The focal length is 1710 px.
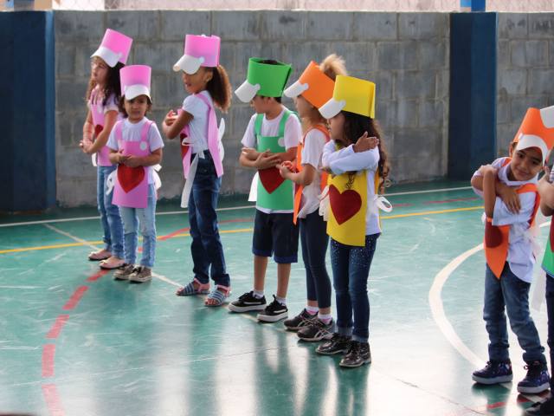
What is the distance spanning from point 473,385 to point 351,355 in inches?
30.9

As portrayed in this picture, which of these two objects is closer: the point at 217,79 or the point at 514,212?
the point at 514,212

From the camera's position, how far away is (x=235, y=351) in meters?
9.56

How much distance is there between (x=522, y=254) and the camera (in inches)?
325

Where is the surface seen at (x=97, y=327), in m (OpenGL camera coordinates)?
(-1.09, -0.72, -10.39)

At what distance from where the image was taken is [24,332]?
33.3 feet

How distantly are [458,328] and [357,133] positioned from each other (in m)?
1.79

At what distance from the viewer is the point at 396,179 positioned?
20.8 m

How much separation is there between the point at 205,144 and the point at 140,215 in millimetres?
1301

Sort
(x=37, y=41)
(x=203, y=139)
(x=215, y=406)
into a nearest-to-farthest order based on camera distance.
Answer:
(x=215, y=406)
(x=203, y=139)
(x=37, y=41)

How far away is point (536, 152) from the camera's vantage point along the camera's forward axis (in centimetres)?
816

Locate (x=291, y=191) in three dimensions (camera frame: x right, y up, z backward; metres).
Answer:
(0.09, 0.10, -10.54)

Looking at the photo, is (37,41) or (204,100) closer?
(204,100)

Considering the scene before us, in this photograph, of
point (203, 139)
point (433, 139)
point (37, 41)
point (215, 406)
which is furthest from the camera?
point (433, 139)

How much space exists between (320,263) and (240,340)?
650 mm

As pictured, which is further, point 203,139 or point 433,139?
point 433,139

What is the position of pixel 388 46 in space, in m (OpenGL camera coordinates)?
(1.32, 1.91, -20.21)

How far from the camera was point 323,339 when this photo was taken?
32.4ft

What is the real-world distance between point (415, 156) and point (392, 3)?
6.18ft

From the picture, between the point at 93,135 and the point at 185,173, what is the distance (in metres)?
2.14

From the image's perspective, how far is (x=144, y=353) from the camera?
9494mm

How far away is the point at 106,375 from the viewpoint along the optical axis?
28.9 ft

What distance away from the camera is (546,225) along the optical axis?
52.5 feet
